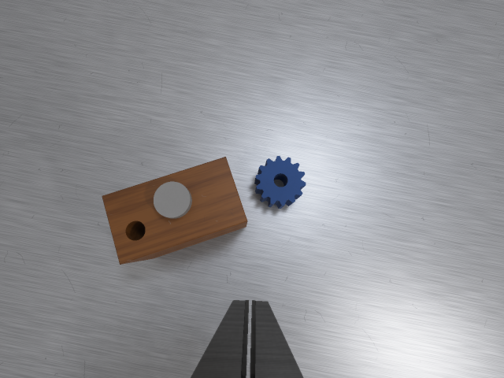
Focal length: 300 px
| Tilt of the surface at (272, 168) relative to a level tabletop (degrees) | 0 |
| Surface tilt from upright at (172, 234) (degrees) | 90 |
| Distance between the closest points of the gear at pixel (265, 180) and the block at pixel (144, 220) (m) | 0.016 |
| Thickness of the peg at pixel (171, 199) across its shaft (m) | 0.021 |
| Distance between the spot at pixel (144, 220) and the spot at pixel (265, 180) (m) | 0.094 |
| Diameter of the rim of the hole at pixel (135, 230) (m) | 0.012 |
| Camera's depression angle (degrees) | 80 |
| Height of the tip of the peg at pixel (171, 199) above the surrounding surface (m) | 0.007 |
